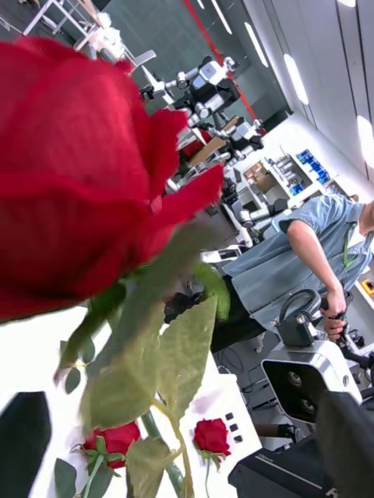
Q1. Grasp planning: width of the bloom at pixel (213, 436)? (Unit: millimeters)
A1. The bloom at pixel (213, 436) has a width of 69 millimeters.

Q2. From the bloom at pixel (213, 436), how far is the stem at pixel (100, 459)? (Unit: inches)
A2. The straight-line distance between the bloom at pixel (213, 436) and the stem at pixel (100, 459) is 10.6 inches.

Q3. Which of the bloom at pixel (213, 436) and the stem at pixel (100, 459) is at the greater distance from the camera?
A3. For the bloom at pixel (213, 436) versus the stem at pixel (100, 459), the deeper object is the bloom.

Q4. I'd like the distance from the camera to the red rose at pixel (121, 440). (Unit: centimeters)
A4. The red rose at pixel (121, 440) is at a depth of 50.6 centimeters.

